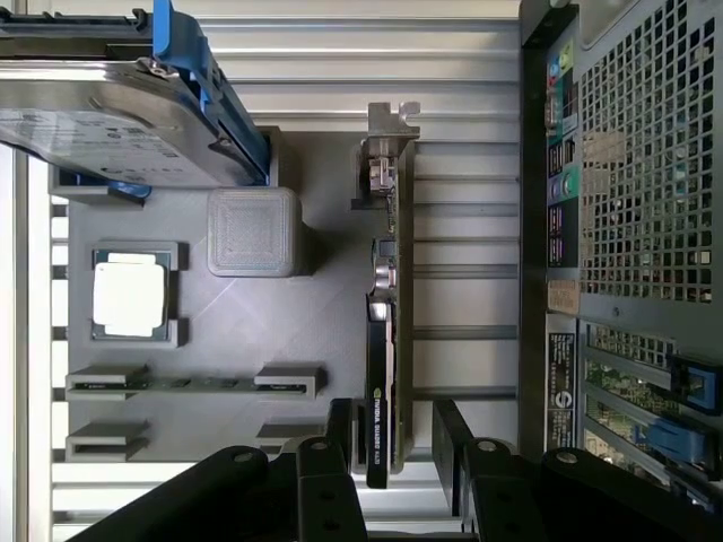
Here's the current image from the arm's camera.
1. Check if the surface at 125,124 is closer to camera than the CPU chip seen at 130,298. True or false?
true
2. Tell me the distance from the camera to the gpu seen at 384,340. Roughly is fine. Say it as you would aloud.
twenty-one centimetres
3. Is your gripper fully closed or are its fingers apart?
Its fingers are apart.
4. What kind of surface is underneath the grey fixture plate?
It's a silver metal surface with long parallel grooves.
5. Where along the depth axis is the hard drive seen at 114,125, counting from the camera? Roughly is fine. Say it as you would aloud.
seventeen centimetres
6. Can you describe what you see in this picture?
I see computer parts, including an NVIDIA graphics card between my gripper's black fingers, a processor, a memory stick and a drive in a blue-trimmed caddy, with a computer case on the right.
